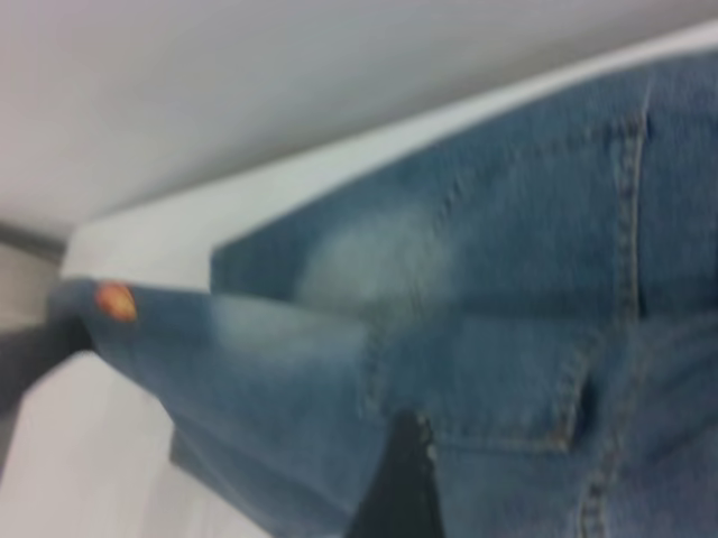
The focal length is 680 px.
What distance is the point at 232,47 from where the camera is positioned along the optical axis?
454mm

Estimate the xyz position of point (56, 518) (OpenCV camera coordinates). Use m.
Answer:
(-0.301, 0.248, 0.701)

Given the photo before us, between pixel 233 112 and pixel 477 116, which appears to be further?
pixel 233 112

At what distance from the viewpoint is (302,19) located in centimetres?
41.3

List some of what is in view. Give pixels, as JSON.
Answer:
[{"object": "pocket", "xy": [505, 381]}]

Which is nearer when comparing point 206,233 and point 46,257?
point 206,233

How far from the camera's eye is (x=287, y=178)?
51.9 centimetres

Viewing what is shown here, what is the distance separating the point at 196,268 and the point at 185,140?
0.371 ft

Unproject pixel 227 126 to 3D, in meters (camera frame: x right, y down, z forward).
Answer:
(-0.103, -0.122, 0.560)

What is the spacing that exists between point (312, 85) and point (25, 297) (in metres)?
0.686

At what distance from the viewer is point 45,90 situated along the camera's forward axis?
56.8 cm

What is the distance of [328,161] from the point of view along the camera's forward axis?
0.482 m

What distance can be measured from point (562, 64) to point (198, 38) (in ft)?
0.763

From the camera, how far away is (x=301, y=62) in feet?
1.488

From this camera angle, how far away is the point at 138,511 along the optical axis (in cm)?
56.0

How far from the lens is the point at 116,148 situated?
65.1cm

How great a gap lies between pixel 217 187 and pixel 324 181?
0.562ft

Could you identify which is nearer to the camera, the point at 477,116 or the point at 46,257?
the point at 477,116
